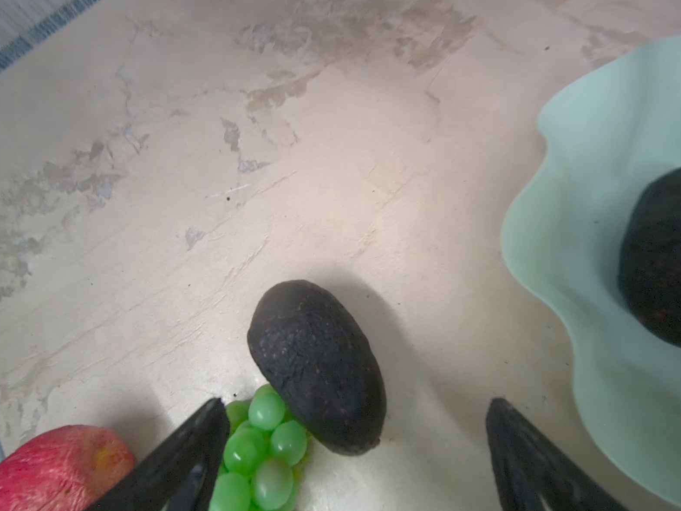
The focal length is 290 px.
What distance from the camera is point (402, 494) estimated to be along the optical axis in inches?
6.12

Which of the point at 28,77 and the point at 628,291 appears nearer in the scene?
the point at 628,291

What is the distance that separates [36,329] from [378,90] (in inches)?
12.82

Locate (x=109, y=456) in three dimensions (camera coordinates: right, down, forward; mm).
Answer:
(-126, 103, 168)

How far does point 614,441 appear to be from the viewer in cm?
10.0

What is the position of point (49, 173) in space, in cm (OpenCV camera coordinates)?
(-27.8, -7.4, 29.7)

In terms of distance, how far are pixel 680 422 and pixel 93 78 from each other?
543mm

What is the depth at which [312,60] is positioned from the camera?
0.927 ft

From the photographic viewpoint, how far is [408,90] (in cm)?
24.8

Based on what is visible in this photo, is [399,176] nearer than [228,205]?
Yes

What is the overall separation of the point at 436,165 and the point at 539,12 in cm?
17.7

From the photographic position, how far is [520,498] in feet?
0.26

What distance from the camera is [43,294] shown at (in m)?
0.25

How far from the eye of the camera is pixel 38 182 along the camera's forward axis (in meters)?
0.29

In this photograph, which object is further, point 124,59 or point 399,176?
point 124,59

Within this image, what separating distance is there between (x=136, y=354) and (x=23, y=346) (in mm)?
98

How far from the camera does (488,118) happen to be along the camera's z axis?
0.731 feet
